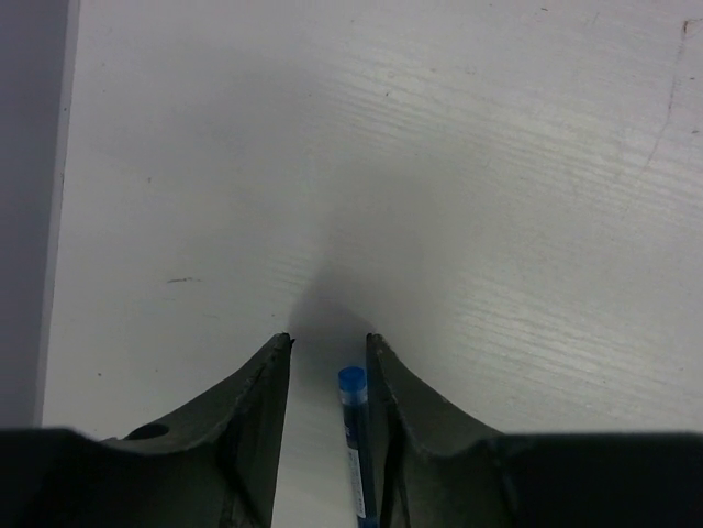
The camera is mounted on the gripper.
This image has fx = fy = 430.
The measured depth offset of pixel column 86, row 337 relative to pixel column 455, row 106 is 0.04 metres.
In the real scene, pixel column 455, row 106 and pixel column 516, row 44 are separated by 0.02 metres, point to point.
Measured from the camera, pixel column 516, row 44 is 0.12 metres away.
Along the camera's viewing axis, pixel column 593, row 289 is 0.13 metres out.
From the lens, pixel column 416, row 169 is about 0.13 metres away.
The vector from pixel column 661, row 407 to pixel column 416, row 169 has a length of 0.11 metres.
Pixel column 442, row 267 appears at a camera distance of 0.14 metres.
